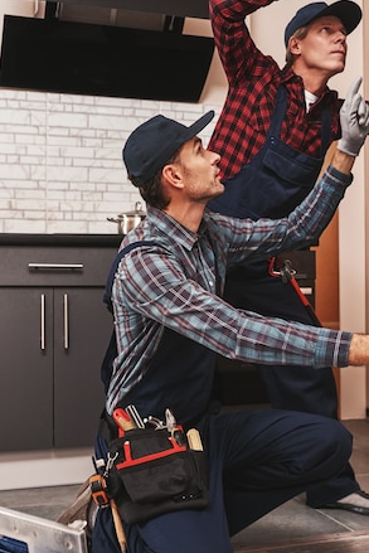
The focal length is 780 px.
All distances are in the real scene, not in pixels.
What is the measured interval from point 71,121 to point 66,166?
0.64 feet

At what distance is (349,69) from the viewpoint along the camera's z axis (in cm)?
408

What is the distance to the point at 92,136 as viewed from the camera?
337cm

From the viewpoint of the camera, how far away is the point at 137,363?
1.92 m

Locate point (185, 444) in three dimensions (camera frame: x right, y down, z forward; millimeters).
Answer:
(3, 399, 1874)

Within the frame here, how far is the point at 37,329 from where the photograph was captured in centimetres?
286

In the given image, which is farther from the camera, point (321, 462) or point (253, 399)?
point (253, 399)

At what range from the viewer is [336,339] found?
5.37ft

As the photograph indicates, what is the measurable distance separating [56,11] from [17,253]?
98 cm

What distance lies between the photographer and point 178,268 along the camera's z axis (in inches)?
71.1

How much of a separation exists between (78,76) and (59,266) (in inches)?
35.5

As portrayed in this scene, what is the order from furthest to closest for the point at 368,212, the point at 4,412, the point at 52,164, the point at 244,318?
the point at 368,212 → the point at 52,164 → the point at 4,412 → the point at 244,318

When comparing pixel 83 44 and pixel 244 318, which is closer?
pixel 244 318

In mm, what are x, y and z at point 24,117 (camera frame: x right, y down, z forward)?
(-671, -666, 3281)

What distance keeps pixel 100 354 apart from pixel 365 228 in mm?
1811

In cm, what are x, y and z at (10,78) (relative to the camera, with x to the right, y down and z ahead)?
(-71, -81, 321)

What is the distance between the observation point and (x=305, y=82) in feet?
7.51

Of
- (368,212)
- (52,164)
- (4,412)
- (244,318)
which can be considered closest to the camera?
(244,318)

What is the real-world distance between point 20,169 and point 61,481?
128 centimetres

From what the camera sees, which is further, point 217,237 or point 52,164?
point 52,164

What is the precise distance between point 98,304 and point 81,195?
649mm

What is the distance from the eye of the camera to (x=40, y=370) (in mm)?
2849

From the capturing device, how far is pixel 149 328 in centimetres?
191
